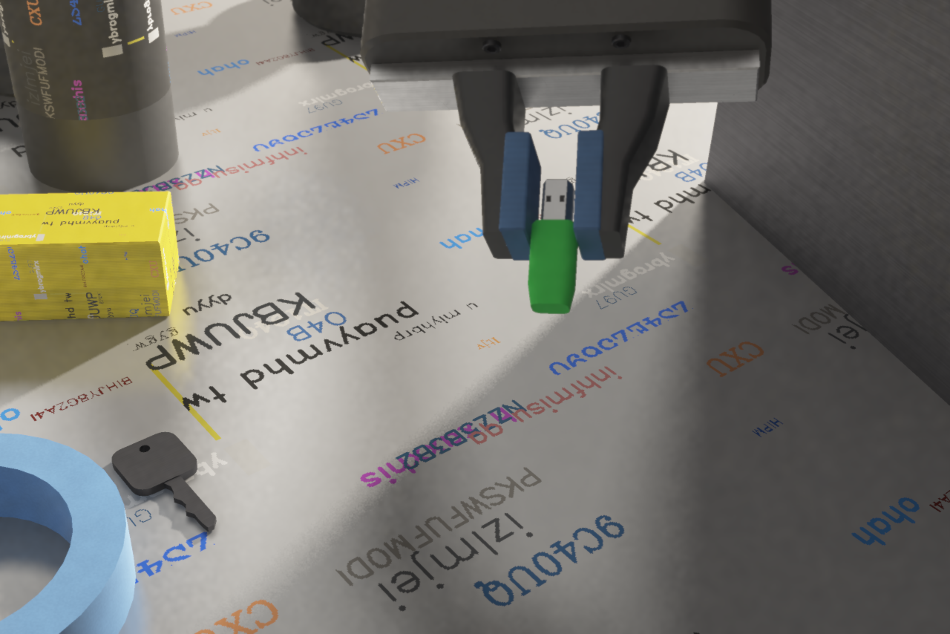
lens-to-key at (162, 471) distance (centimeters)	43.1
the spot at pixel (560, 243) depth (centimeters)	30.6
the plug at (554, 251) depth from viewpoint (centimeters)	30.5
foreground pick, the spot at pixel (565, 42) vs the spot at pixel (32, 151)	spot at pixel (565, 42)
deeper of the spot at pixel (521, 204) and the spot at pixel (258, 497)	spot at pixel (258, 497)
the spot at pixel (467, 68) distance from viewpoint (centimeters)	32.3
the spot at pixel (757, 130) distance from lens (centimeters)	57.5
